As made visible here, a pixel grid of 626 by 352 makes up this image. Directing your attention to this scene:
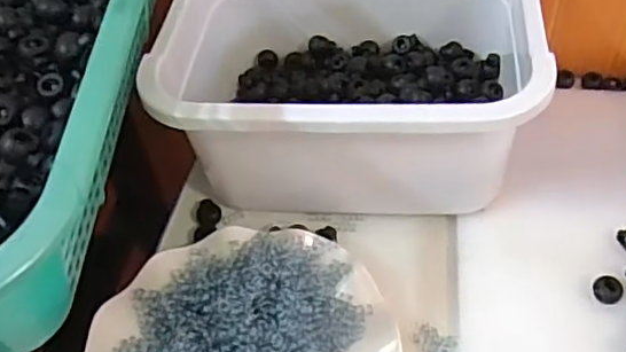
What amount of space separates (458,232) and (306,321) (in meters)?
0.13

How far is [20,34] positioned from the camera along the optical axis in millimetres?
388

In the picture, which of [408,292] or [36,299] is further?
[408,292]

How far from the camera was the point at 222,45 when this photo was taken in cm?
52.4

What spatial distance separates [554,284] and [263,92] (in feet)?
0.86

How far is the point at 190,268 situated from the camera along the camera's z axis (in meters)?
0.44

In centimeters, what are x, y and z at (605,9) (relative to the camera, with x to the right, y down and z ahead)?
(23.2, -13.2, 51.6)

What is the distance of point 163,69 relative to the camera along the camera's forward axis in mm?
432

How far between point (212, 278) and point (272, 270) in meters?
0.04

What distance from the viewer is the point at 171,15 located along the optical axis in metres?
0.46

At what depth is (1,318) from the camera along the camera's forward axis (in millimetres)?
303

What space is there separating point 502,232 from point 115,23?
0.28 meters

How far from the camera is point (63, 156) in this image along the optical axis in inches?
10.54

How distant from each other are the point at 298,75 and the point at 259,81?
0.03 metres

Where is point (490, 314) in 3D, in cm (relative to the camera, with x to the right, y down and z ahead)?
(11.1, 8.7, 42.1)

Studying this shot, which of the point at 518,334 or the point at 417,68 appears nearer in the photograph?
the point at 518,334

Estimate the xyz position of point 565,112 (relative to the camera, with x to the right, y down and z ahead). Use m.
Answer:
(0.205, -0.051, 0.533)

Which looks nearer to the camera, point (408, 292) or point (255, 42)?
point (408, 292)

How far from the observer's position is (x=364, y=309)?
0.42 metres

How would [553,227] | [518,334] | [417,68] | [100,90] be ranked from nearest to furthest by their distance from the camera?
[100,90] → [518,334] → [553,227] → [417,68]

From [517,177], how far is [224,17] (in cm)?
25.1

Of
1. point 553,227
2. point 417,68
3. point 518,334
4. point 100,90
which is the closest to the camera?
point 100,90

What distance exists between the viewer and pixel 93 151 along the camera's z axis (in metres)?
0.28
